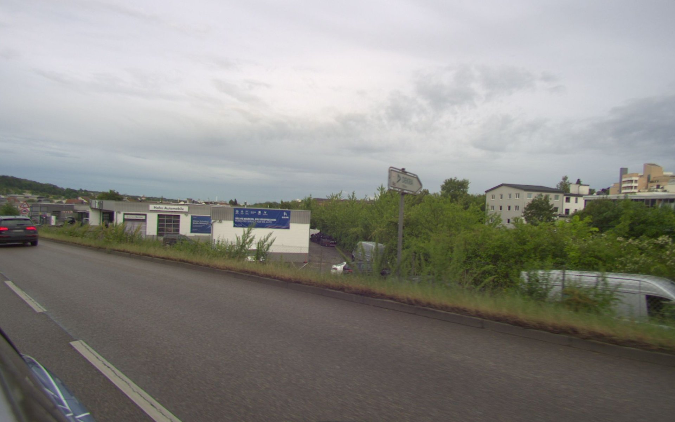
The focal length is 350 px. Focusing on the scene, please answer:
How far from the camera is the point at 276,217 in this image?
3799 cm

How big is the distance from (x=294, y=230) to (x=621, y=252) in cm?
2862

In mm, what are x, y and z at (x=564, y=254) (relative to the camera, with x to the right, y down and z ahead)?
(10486, 1942, 15842)

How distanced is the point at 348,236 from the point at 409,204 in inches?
654

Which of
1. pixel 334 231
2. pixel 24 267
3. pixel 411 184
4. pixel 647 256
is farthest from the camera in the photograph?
pixel 334 231

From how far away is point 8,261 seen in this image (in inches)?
498

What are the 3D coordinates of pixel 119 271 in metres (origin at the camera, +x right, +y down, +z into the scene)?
(-6.00, 1.70, 9.90)

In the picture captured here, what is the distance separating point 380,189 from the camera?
4307 centimetres

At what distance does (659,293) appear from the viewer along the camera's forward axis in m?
9.21

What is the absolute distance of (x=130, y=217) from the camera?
166ft

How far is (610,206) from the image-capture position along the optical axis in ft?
164

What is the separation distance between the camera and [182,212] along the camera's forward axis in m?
51.9

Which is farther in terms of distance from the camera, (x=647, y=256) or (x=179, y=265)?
(x=647, y=256)

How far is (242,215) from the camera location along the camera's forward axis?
37204 mm

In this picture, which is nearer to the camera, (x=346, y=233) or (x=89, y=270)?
(x=89, y=270)

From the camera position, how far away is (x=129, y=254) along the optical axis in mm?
13604

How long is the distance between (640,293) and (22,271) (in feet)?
56.4

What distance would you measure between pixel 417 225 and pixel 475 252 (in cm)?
996

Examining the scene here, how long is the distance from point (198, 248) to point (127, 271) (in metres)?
2.93

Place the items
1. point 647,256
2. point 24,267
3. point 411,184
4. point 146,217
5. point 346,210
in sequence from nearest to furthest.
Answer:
point 411,184
point 24,267
point 647,256
point 146,217
point 346,210

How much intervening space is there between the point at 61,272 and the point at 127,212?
46.1m

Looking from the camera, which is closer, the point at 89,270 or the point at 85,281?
the point at 85,281

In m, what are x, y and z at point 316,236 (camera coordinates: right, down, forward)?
(-2.85, 4.52, 61.97)
